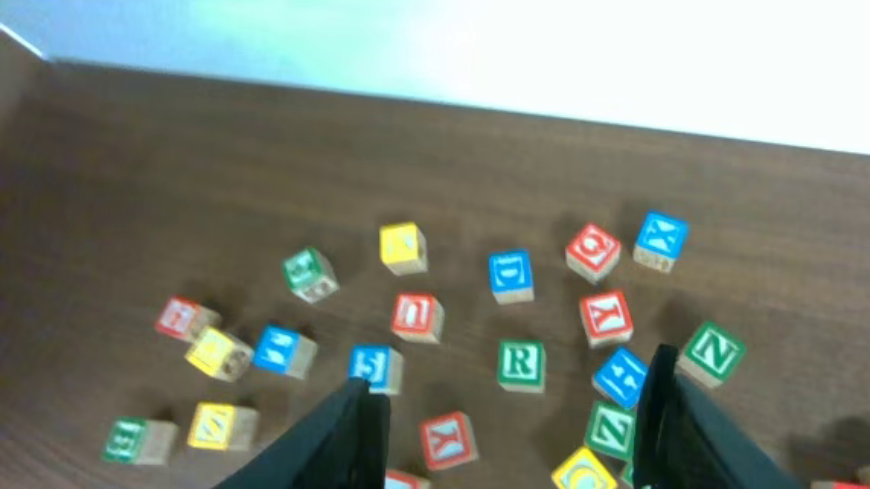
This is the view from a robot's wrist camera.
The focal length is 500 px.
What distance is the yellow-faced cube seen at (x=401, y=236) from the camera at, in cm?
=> roughly 40.5 cm
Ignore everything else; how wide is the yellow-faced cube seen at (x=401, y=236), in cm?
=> roughly 3.7 cm
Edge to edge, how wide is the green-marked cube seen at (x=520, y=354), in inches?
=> roughly 1.2 in
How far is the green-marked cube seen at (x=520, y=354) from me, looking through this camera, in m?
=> roughly 0.347 m
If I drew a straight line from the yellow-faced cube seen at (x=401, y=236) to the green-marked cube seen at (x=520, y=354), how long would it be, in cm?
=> roughly 13.6 cm
